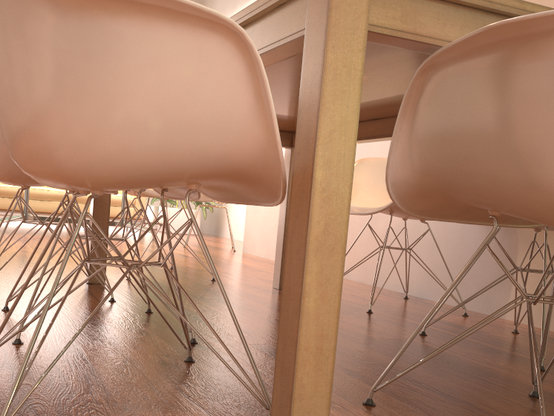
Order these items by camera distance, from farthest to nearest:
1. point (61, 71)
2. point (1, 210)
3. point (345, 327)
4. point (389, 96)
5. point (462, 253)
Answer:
point (1, 210) → point (462, 253) → point (345, 327) → point (389, 96) → point (61, 71)

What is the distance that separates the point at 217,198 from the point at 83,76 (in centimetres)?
57

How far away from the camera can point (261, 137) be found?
3.72 feet

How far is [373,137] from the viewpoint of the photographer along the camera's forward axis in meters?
2.65

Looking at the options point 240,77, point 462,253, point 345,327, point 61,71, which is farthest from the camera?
point 462,253

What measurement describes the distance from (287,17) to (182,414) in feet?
2.51

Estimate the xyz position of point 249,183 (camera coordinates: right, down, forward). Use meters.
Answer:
(-0.05, -0.05, 1.23)

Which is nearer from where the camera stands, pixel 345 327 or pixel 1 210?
pixel 345 327

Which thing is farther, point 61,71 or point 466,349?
point 466,349

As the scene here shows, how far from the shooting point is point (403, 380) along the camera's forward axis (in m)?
1.64

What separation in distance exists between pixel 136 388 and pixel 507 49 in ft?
3.12

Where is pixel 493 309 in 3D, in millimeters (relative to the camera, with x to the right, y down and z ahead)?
(986, 465, 3035)

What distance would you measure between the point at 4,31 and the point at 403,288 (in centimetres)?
264

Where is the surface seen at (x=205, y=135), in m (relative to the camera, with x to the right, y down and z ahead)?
(-0.12, -0.12, 1.12)

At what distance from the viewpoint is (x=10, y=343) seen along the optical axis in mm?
1629

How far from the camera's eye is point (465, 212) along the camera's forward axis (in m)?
1.46

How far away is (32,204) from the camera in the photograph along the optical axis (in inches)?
272

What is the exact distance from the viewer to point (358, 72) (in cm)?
110

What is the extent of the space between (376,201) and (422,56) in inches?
68.2

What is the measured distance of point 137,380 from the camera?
1405mm

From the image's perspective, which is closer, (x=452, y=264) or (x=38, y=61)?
(x=38, y=61)

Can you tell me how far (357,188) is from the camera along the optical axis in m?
3.29

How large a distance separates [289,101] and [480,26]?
3.90 ft
